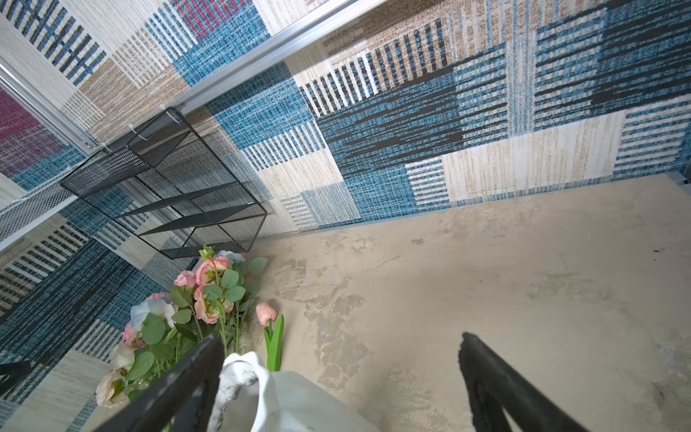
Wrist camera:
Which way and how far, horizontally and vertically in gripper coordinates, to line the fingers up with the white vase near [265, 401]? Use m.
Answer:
left: 0.048 m / down: 0.075 m
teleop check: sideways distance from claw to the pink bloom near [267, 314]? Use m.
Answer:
left: 0.153 m
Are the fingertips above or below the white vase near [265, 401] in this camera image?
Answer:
above
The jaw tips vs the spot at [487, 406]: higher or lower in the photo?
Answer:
higher
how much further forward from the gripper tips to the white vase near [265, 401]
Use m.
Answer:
around 0.022 m
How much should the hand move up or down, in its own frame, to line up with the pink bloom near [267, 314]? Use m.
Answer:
down: 0.301 m
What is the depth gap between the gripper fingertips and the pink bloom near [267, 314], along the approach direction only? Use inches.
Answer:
around 11.5 in
